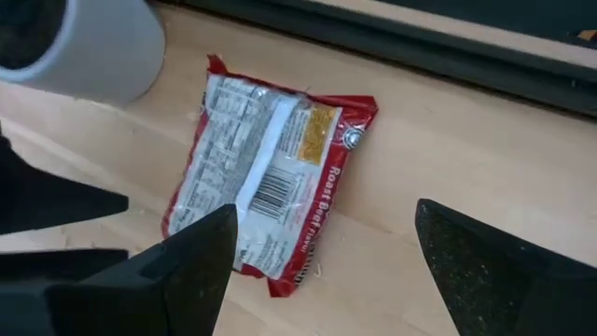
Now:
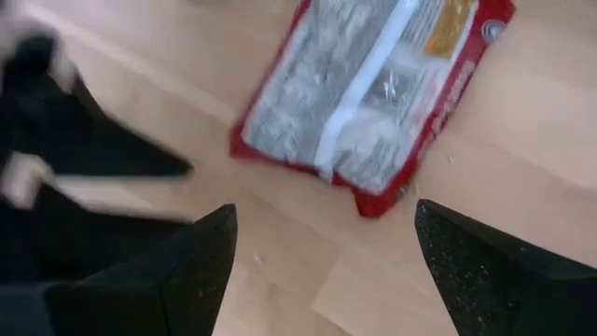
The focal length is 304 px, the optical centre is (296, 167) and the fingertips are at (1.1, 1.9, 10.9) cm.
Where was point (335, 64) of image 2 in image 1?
[229, 174]
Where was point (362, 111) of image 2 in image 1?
[251, 214]
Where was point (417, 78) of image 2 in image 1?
[294, 183]
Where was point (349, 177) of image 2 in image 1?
[254, 267]
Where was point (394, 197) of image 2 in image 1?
[294, 282]
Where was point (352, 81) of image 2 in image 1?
[242, 188]
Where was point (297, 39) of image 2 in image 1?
[200, 149]
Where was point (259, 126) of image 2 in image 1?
[179, 222]
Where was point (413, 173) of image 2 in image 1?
[305, 261]
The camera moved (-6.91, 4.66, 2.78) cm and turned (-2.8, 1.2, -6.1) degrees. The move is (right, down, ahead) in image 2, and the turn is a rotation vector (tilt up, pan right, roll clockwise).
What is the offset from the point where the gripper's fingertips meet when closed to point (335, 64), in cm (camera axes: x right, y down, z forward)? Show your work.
Same point in image 1: (229, 174)
Lens distortion: small
Without the rotation = (229, 174) rotated by (2.8, -1.2, 6.1) degrees = (223, 152)
Shift in x = 223 - 335 = -112 px
Pixels from centre = 223 - 296 = -73 px
Depth = (focal length * move right - pixels from centre * move ahead) / shift = (304 * (-6.91) - (-73) * 2.78) / (-112) = (-2100.64 - (-202.94)) / (-112) = -1897.7 / (-112) = 16.9 cm
Right of the camera = (x - centre x) * depth / focal length = (335 - 296) * 16.9 / 304 = 2.2 cm
Down from the camera = (y - centre y) * depth / focal length = (64 - 167) * 16.9 / 304 = -5.7 cm
Offset = (right, down, depth) - fingertips = (2.2, -5.7, 16.9) - (1.1, 1.9, 10.9) = (1.1, -7.6, 6.0) cm
Between the fingers? no
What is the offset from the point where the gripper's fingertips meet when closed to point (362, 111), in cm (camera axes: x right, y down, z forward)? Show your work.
Same point in image 1: (251, 214)
Lens distortion: small
Without the rotation = (251, 214) rotated by (2.8, -1.2, 6.1) degrees = (241, 194)
Shift in x = 241 - 362 = -121 px
Pixels from centre = 241 - 296 = -55 px
Depth = (focal length * move right - pixels from centre * move ahead) / shift = (304 * (-6.91) - (-55) * 2.78) / (-121) = (-2100.64 - (-152.9)) / (-121) = -1947.74 / (-121) = 16.1 cm
Right of the camera = (x - centre x) * depth / focal length = (362 - 296) * 16.1 / 304 = 3.5 cm
Down from the camera = (y - centre y) * depth / focal length = (111 - 167) * 16.1 / 304 = -3.0 cm
Offset = (right, down, depth) - fingertips = (3.5, -3.0, 16.1) - (1.1, 1.9, 10.9) = (2.4, -4.9, 5.2) cm
Between the fingers? no
